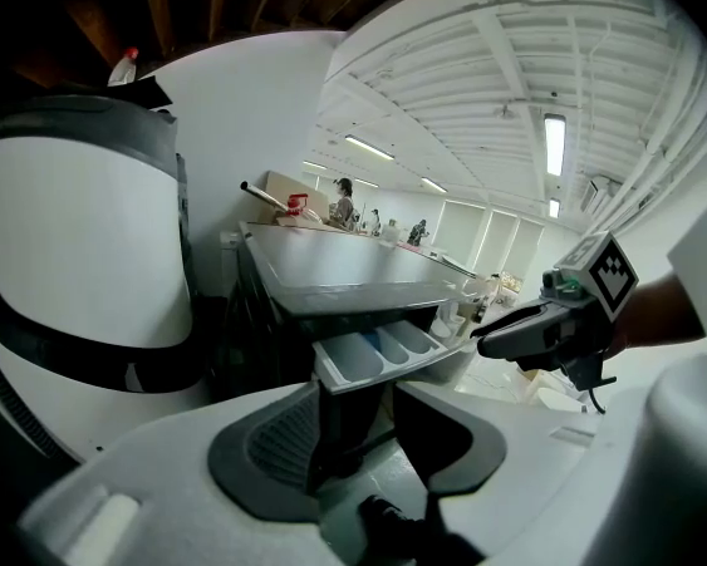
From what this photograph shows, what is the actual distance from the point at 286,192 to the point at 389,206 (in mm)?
5997

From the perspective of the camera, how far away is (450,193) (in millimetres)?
5693

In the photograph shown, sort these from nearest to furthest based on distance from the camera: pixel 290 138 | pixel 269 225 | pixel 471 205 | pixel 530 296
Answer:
pixel 269 225
pixel 290 138
pixel 530 296
pixel 471 205

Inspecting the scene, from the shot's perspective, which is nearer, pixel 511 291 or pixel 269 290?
pixel 269 290

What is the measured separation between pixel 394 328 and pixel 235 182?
1.54m

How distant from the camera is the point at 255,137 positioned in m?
1.09

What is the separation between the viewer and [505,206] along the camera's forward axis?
4.64 meters

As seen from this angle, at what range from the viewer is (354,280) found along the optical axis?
25.5cm

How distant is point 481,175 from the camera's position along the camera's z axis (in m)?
3.64

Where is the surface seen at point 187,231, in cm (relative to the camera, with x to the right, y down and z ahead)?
(-96.6, -30.9, 89.0)

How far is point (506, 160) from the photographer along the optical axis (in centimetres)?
247.3

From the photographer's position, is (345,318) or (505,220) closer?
(345,318)

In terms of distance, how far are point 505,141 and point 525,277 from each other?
3.93 m

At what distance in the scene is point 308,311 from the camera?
15.6 cm

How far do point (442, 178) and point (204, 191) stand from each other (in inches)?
226.63

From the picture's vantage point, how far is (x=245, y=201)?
1.27 m

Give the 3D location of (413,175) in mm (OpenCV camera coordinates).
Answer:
(1792, -3269, 5153)

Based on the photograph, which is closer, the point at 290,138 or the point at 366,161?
the point at 290,138

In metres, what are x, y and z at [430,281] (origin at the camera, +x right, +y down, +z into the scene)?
(0.145, -0.003, 0.343)

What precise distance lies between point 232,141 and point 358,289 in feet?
5.00

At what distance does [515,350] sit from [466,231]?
676.1 centimetres

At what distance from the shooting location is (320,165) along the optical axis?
219.11 inches

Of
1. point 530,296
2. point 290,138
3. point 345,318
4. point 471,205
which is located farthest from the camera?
point 471,205
